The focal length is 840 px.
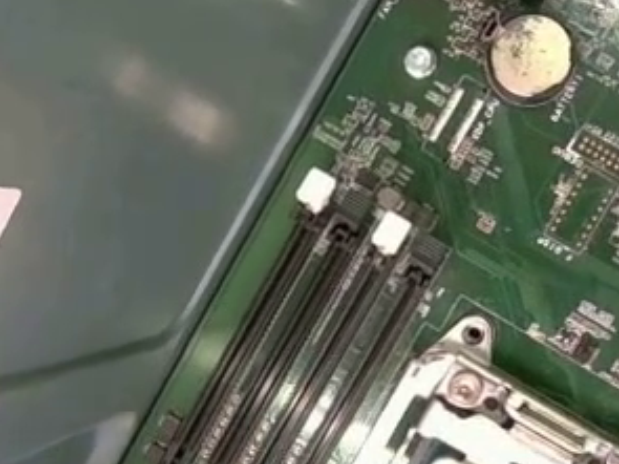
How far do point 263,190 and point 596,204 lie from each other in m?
0.084

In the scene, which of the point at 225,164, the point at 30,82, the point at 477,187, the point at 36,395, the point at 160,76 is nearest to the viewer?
the point at 30,82

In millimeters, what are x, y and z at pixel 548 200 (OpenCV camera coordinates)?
(60, -8, 203)

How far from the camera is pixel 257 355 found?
217mm

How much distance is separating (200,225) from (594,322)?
0.322ft

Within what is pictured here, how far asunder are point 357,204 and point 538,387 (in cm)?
6.5

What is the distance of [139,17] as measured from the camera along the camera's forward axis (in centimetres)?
12.4

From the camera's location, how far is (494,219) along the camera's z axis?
206mm

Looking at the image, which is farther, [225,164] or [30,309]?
[225,164]

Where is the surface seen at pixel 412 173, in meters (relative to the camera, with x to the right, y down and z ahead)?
(0.026, -0.015, 0.211)

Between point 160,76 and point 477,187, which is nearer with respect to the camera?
point 160,76

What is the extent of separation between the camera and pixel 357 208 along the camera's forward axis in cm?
19.4

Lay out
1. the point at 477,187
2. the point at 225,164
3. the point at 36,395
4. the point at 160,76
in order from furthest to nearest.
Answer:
1. the point at 477,187
2. the point at 225,164
3. the point at 36,395
4. the point at 160,76

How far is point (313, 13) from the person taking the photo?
18.5 centimetres

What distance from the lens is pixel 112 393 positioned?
0.649 feet

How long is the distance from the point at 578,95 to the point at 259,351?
10.3 centimetres

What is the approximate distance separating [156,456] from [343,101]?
0.344 ft

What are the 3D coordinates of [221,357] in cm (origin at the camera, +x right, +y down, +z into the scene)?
(-2.2, 3.2, 21.8)

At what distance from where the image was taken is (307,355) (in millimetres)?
214

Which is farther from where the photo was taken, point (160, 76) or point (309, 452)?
point (309, 452)

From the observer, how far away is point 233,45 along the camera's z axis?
157mm

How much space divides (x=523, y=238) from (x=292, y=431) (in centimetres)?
7.7

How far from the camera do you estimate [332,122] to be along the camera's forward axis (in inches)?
8.48
